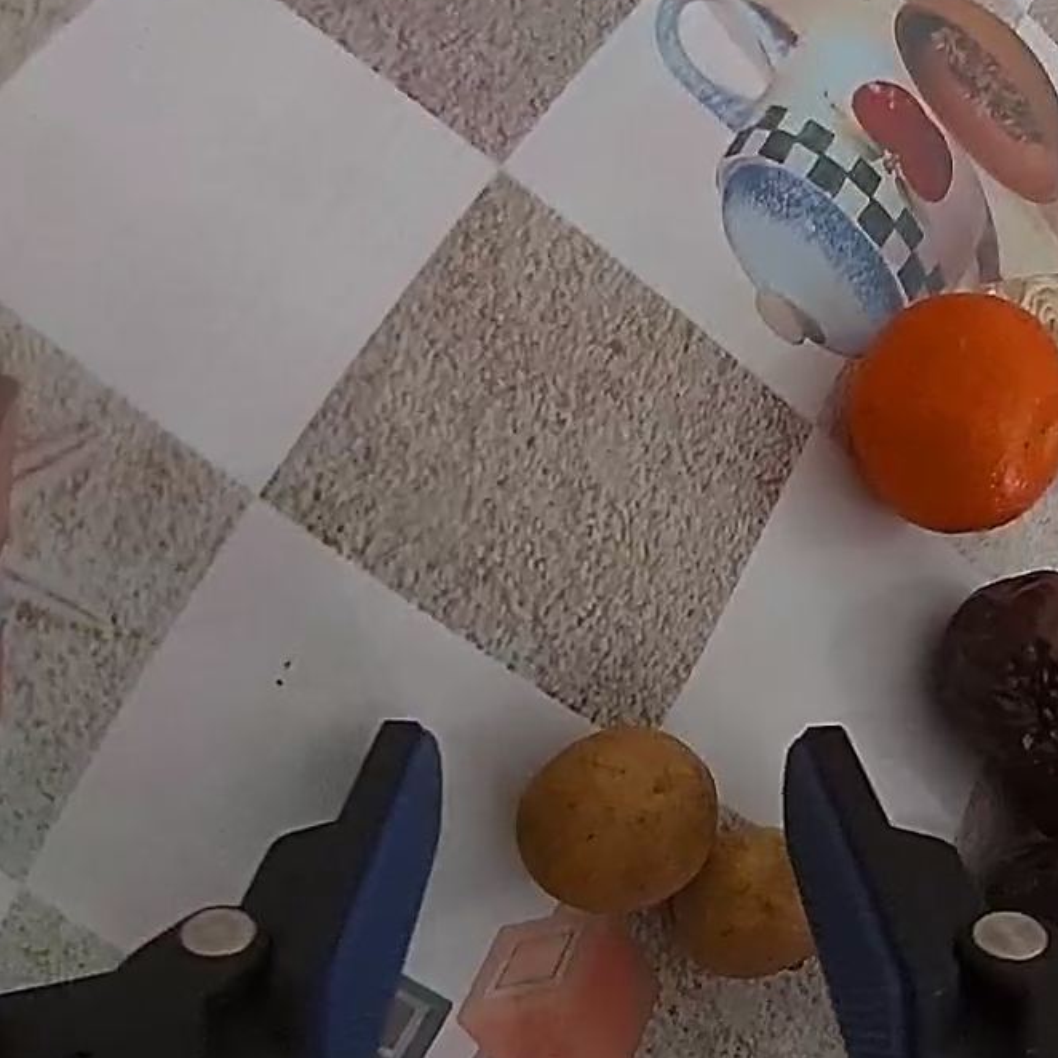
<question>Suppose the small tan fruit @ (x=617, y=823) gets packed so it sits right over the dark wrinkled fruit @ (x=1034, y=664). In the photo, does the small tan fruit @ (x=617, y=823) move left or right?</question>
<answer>right</answer>
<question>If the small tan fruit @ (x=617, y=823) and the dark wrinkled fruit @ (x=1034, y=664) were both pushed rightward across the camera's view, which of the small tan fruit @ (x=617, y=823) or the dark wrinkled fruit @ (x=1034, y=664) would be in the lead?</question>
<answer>the dark wrinkled fruit</answer>
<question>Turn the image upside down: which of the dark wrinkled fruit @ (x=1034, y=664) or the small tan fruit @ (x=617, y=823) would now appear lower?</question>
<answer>the dark wrinkled fruit</answer>
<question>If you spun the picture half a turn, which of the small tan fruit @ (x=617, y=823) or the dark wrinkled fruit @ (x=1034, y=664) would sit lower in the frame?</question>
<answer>the dark wrinkled fruit</answer>
